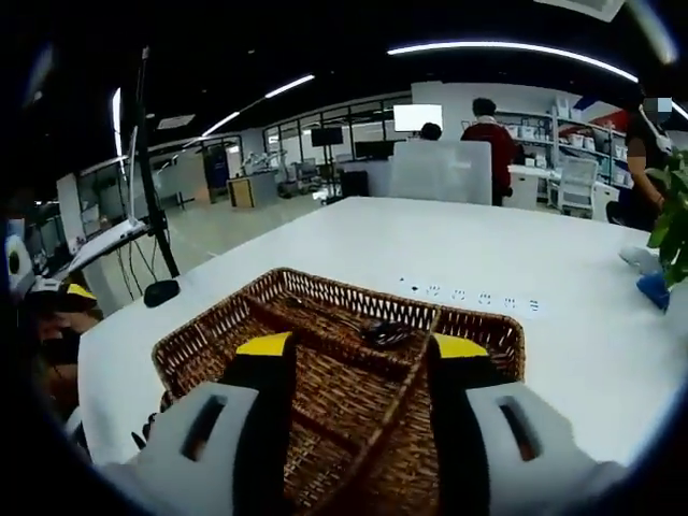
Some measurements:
Q: Guess how far pixel (x=287, y=329) is from the lens. Tell me briefly.
A: Maybe 25 cm.
Q: which of the wicker tray at (x=214, y=333) and pixel (x=484, y=417) does the camera see from farther away
Answer in a sentence.
A: That would be the wicker tray at (x=214, y=333).
Q: Who's closer to the camera, pixel (x=485, y=251) or pixel (x=309, y=354)? Tell me briefly.
A: Pixel (x=309, y=354), I think.
Q: What is the Euclidean distance between the wicker tray at (x=214, y=333) and pixel (x=186, y=278)? Tell me briefly.
A: Estimated: 28 cm.
Q: Depth order question: does pixel (x=186, y=278) come after pixel (x=271, y=123) going away from the camera?
A: no
Q: Depth to pixel (x=313, y=288), please. Answer in a sentence.
A: It's about 32 cm away.
Q: Can you estimate how far pixel (x=313, y=288) is from pixel (x=484, y=417)? Answer in a sentence.
A: It comes to 29 cm.
Q: Any idea how far pixel (x=485, y=251) is from pixel (x=309, y=354)? Tell me briefly.
A: About 40 cm, straight-line.
